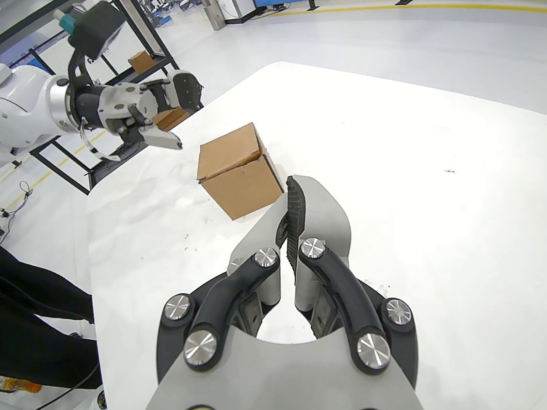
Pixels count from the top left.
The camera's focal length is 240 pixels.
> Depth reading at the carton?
The carton sits about 276 millimetres away.
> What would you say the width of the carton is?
Somewhere near 85 millimetres.
